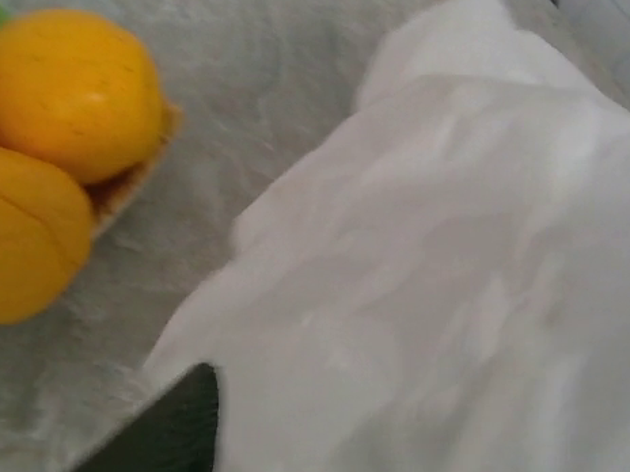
**fingertips—the orange fruit @ (65, 86) distance (centimetres)? Tell me briefly.**
Estimated at 18.1 cm.

**how far is the woven tan plate @ (110, 197) away from the gripper tips
(in centimetres) Tell me briefly.**
roughly 19.9 cm

